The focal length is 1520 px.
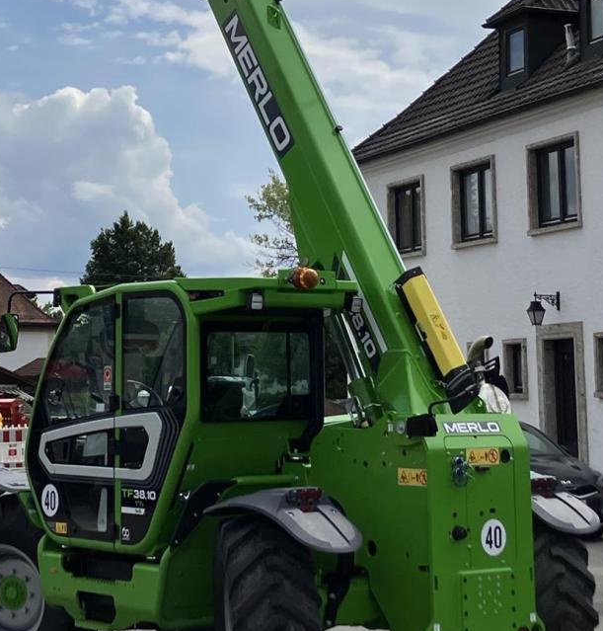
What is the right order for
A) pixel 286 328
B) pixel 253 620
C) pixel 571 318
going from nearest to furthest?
pixel 253 620, pixel 286 328, pixel 571 318

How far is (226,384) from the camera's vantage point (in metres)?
7.66

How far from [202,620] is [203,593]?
13 centimetres

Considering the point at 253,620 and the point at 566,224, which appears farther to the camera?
the point at 566,224

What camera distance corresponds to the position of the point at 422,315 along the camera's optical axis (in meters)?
7.25

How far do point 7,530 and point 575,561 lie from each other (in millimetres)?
3319

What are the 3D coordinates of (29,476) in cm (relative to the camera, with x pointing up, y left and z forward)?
(-90, 152, 858)

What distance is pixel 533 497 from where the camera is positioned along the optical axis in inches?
295

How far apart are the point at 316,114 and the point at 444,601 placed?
8.89ft

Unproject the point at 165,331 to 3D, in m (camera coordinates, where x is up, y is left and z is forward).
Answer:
(-0.08, 0.69, 7.71)

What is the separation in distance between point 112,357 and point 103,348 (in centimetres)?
10

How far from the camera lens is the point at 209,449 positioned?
7611 millimetres

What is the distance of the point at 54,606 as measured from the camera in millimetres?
8351

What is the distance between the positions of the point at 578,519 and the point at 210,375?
1936 mm

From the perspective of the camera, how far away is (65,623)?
8400 mm

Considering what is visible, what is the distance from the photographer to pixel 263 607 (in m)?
6.69

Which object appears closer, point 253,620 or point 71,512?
point 253,620

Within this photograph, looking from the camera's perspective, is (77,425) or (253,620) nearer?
(253,620)

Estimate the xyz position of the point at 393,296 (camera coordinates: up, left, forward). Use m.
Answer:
(0.09, -0.45, 7.39)

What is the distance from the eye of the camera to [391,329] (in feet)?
24.1

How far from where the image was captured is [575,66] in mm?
23816

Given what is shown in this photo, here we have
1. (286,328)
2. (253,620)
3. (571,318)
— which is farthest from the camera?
(571,318)

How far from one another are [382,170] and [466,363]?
22219 millimetres
